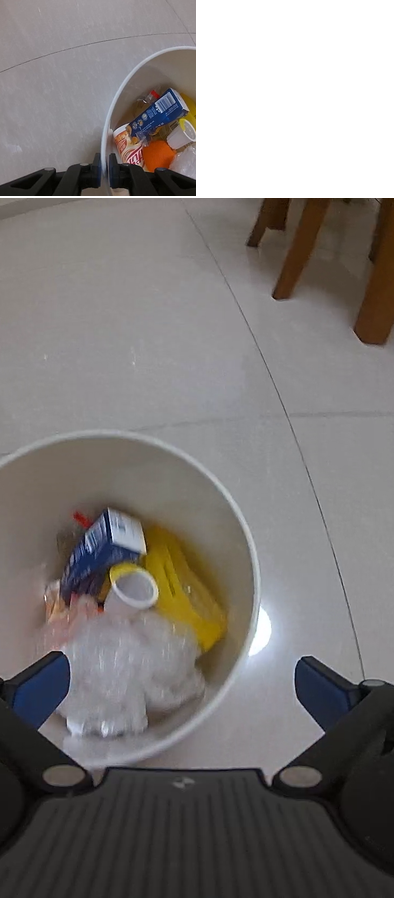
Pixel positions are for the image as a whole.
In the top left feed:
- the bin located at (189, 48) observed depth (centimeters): 17
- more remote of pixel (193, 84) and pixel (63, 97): pixel (63, 97)
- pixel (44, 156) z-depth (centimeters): 39
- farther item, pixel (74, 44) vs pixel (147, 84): pixel (74, 44)
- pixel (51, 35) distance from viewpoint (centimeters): 51
